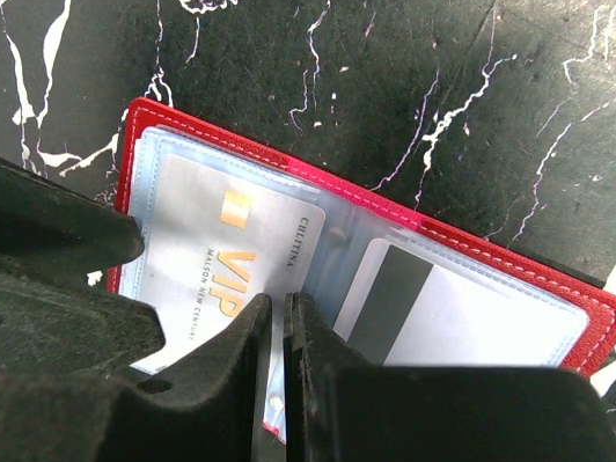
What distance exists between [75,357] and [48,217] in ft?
0.183

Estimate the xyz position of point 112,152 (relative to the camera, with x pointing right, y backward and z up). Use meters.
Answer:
(-0.071, -0.165, 0.028)

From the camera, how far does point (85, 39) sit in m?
0.154

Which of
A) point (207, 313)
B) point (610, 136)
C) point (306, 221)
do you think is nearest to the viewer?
point (610, 136)

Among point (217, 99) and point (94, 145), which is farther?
point (94, 145)

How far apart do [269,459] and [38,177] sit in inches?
5.38

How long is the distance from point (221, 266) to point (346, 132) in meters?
0.060

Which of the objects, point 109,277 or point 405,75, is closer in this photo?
point 405,75

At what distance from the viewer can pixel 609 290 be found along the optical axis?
0.118m

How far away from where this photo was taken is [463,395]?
0.108 feet

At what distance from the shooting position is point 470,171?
0.400 feet

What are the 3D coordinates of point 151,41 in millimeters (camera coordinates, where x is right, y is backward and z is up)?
(-50, -145, 60)

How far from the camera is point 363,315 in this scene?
0.140 meters

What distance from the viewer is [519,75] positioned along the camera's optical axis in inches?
4.39

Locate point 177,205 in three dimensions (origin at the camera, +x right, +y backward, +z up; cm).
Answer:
(-4.4, -15.2, 0.8)

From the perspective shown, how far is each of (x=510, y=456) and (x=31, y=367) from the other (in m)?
0.100

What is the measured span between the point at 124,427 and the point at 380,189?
0.107 m

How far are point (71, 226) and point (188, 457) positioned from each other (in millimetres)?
110

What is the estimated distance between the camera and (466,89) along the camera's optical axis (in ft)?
0.382

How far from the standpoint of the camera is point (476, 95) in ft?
0.381

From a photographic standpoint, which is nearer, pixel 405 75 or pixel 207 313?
pixel 405 75

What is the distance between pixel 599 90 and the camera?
10.6cm

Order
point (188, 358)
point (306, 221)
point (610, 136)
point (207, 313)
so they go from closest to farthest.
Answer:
1. point (188, 358)
2. point (610, 136)
3. point (306, 221)
4. point (207, 313)
